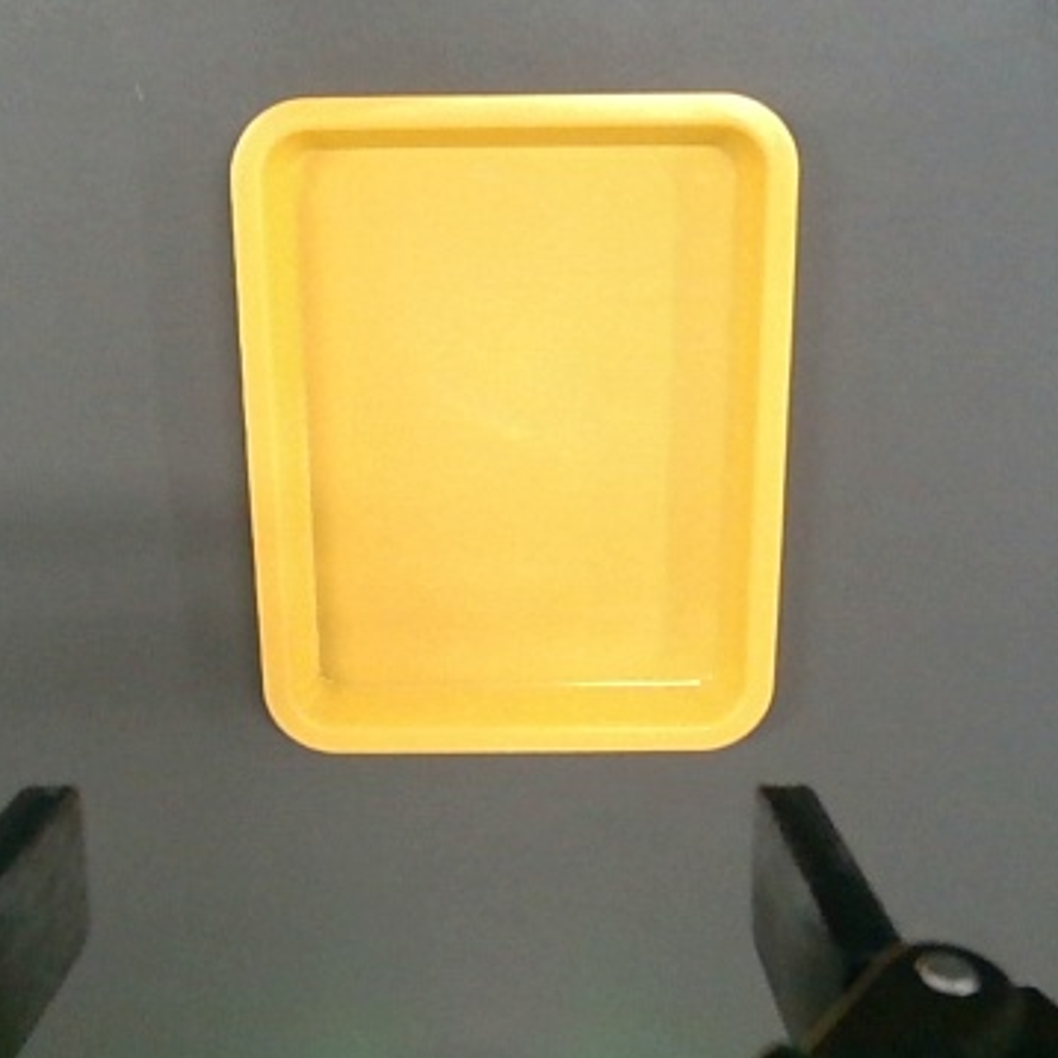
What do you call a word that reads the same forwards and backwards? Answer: A palindrome
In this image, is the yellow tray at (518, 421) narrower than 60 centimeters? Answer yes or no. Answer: yes
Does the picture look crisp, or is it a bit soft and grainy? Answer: A bit soft and grainy
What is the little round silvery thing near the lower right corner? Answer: It looks like the metal head of a screw or pin on the black gripper.
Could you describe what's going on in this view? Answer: An empty yellow tray with rounded corners sits on a plain grey surface. Two dark gripper fingers reach in from the bottom left and bottom right, and they aren't holding anything.
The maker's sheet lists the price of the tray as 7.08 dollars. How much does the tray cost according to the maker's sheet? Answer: 7.08 dollars
